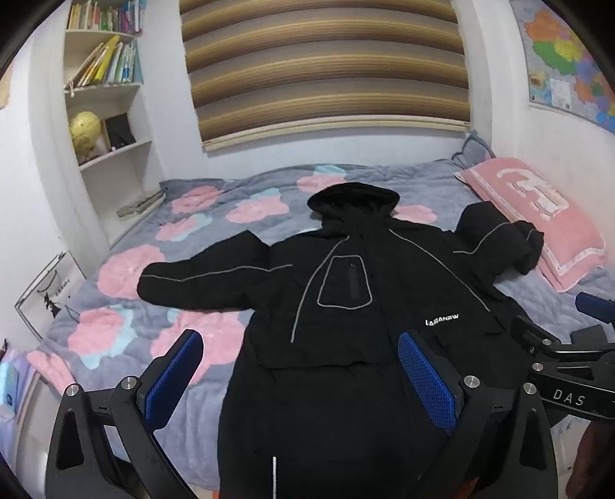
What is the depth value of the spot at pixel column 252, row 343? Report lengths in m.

That's 0.374 m.

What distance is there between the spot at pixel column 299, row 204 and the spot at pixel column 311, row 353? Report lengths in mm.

Roughly 630 mm in a straight line.

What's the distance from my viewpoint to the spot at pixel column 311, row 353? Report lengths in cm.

Maybe 35.7 cm.

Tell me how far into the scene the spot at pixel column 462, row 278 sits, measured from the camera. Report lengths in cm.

It's 44.2 cm away.

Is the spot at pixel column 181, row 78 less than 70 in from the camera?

yes

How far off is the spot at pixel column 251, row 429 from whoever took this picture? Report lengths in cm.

Looks like 25.2 cm.

